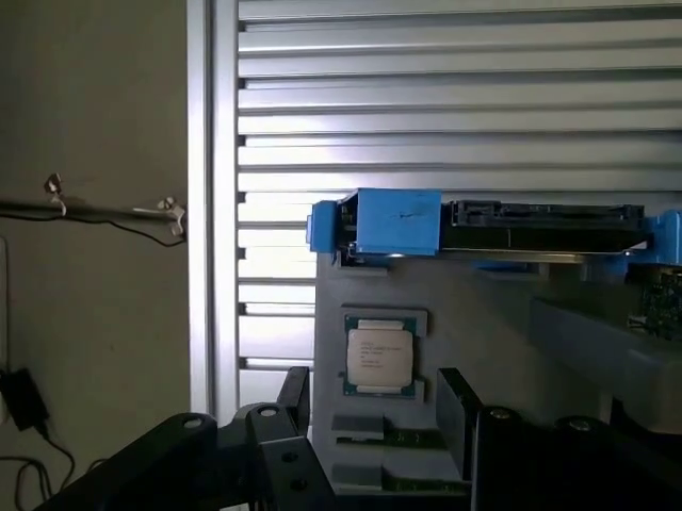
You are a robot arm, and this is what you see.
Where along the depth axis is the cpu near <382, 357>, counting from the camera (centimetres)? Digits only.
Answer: 27.4
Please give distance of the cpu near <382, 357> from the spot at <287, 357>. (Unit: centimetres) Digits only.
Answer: 7.1
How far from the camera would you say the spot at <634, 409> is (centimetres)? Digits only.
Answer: 15.3
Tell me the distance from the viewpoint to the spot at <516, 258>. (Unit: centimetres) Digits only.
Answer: 13.7
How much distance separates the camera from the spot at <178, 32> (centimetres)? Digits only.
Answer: 113.6
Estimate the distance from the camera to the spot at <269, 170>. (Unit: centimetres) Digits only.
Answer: 29.8
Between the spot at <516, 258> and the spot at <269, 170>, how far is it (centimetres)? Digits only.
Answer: 20.4
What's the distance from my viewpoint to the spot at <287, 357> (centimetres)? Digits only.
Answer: 30.1
